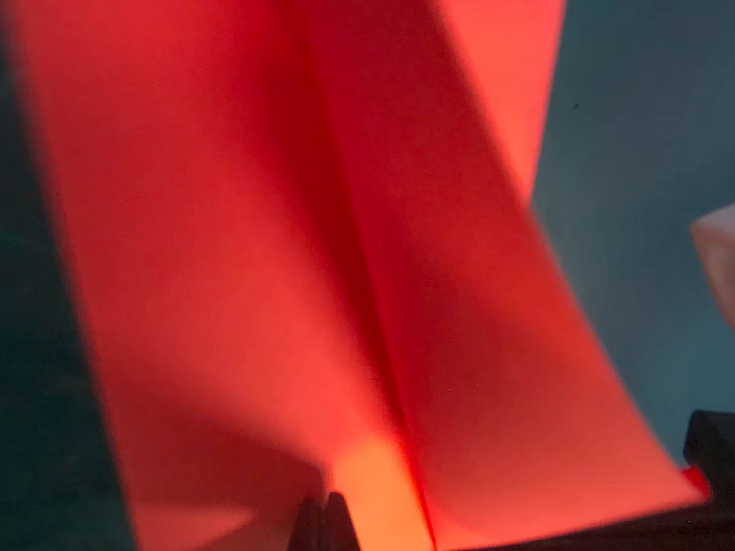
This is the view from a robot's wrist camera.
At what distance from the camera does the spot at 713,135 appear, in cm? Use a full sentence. The spot at 713,135 lies at roughly 15 cm from the camera.
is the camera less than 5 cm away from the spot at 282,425 no
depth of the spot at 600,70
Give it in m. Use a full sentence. The distance from the camera to the spot at 600,70 is 0.11 m.
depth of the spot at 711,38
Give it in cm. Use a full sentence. Looking through the camera, the spot at 711,38 is about 13 cm away.
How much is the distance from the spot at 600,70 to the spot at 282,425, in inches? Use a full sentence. The spot at 600,70 and the spot at 282,425 sit about 4 in from each other.
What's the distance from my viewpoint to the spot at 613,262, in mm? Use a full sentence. The spot at 613,262 appears at a camera distance of 140 mm.
